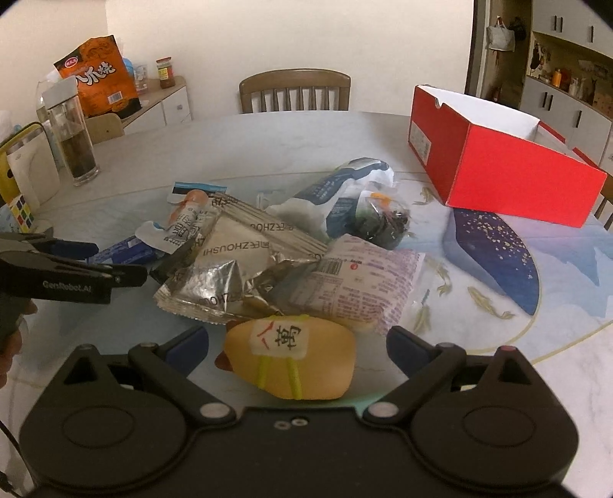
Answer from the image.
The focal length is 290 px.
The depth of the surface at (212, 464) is 40 mm.
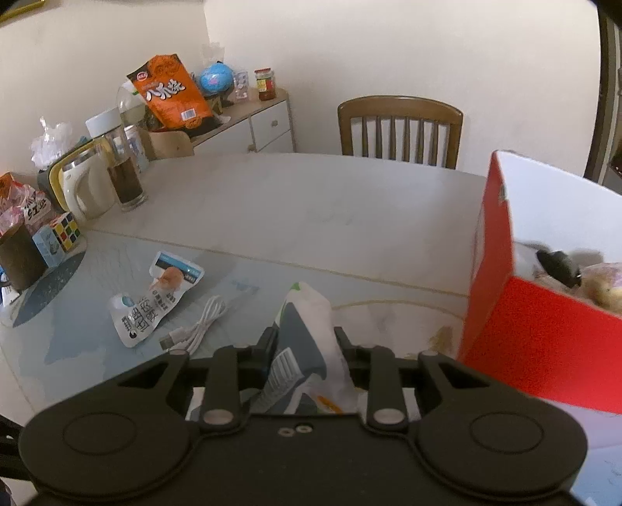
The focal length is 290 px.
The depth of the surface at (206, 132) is 666 mm.
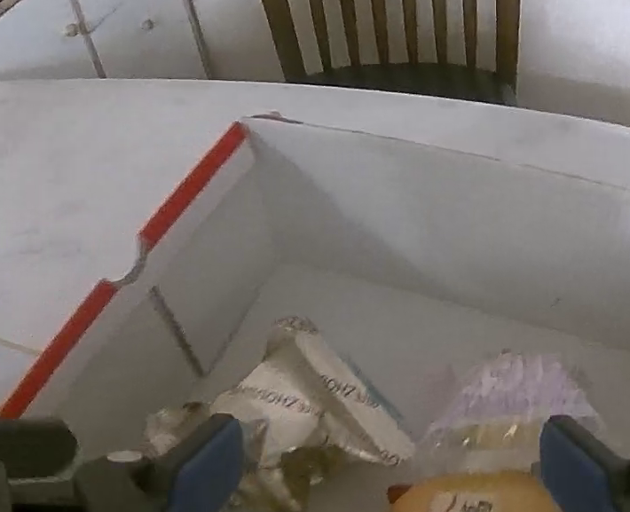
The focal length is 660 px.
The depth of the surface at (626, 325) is 306 mm.
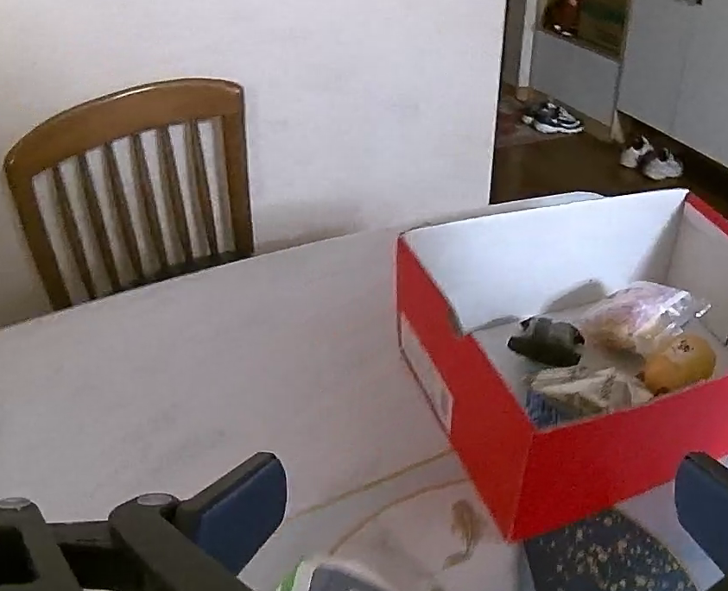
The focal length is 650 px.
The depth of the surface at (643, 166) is 2491 mm.
